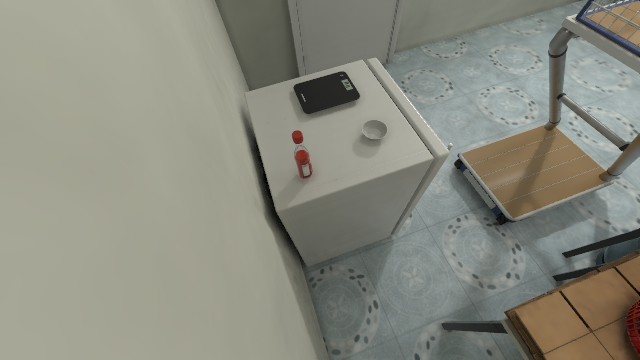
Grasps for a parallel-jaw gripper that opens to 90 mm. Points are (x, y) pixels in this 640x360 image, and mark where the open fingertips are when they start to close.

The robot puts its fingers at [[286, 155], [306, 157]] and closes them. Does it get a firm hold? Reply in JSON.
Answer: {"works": false, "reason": "misses"}

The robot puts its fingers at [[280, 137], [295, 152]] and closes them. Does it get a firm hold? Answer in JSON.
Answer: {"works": false, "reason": "slips"}

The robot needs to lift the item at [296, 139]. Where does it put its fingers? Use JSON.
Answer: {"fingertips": [[287, 150], [310, 136]]}

